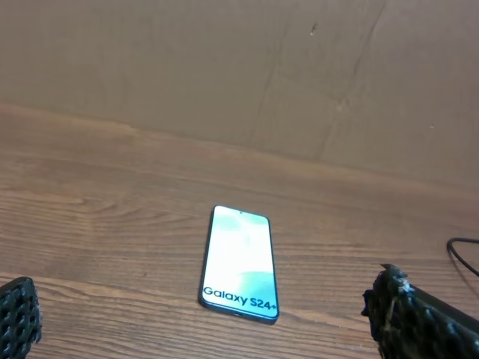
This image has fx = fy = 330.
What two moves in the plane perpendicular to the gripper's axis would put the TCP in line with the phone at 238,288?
right: 4.0 cm, down: 15.3 cm
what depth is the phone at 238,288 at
30.4 cm
